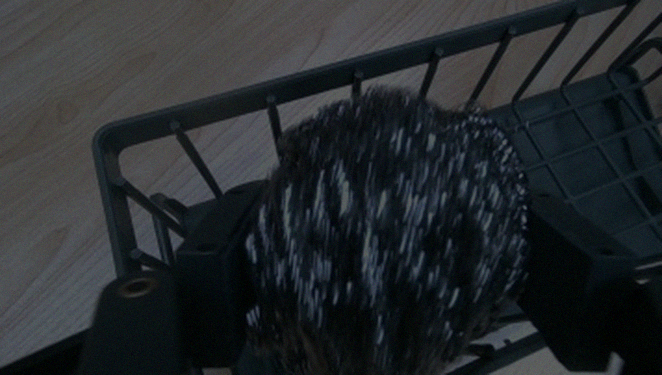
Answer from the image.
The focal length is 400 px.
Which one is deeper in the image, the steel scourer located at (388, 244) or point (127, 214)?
Point (127, 214)
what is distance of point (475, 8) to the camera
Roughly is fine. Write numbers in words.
Ten inches
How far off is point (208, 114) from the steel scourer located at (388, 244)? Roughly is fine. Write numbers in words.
Three inches
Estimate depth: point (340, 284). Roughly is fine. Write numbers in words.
Three inches
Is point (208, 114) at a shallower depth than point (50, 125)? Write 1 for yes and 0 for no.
1
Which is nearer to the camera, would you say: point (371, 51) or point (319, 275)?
Point (319, 275)
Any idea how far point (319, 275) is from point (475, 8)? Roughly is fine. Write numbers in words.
Ten inches
